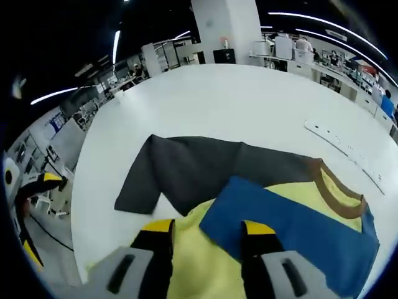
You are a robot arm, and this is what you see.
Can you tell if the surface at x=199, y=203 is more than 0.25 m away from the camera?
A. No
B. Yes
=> A
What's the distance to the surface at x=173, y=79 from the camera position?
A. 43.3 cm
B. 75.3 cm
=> B
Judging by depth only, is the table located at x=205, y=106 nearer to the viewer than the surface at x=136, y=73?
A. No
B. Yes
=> B
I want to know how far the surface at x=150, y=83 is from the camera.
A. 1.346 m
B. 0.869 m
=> B
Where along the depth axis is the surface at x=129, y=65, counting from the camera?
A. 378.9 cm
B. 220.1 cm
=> A
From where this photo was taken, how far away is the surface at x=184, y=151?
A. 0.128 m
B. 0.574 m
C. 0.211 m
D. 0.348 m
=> C
